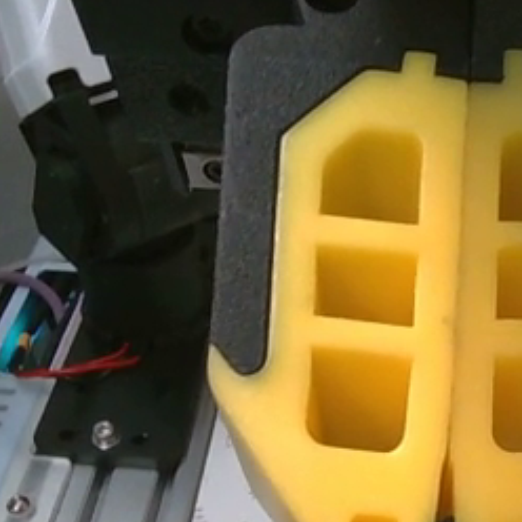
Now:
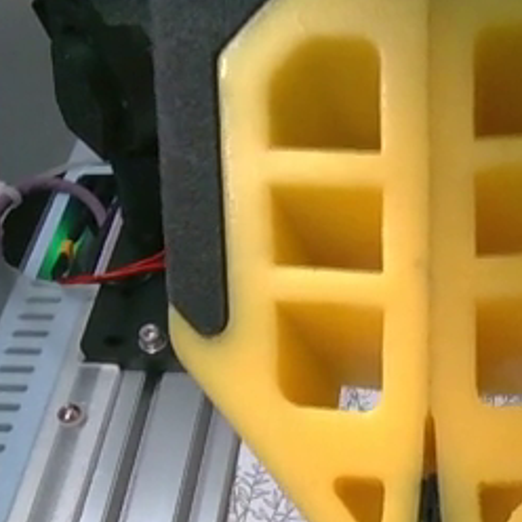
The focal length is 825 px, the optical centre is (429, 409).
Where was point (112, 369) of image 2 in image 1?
[63, 463]
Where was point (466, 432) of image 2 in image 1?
moved
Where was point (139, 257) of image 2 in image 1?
[99, 355]
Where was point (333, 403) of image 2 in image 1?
moved
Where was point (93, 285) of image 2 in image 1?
[49, 379]
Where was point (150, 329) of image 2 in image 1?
[104, 426]
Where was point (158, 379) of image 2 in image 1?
[108, 475]
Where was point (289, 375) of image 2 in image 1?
moved
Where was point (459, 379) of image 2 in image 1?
moved
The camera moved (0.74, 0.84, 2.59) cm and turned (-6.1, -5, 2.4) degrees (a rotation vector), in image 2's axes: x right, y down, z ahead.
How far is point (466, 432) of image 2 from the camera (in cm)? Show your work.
Same point in image 1: it moved, so can't triangulate
Depth by eye: about 7.8 cm
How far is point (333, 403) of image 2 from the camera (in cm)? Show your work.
Same point in image 1: it moved, so can't triangulate
Depth by eye: about 9.2 cm
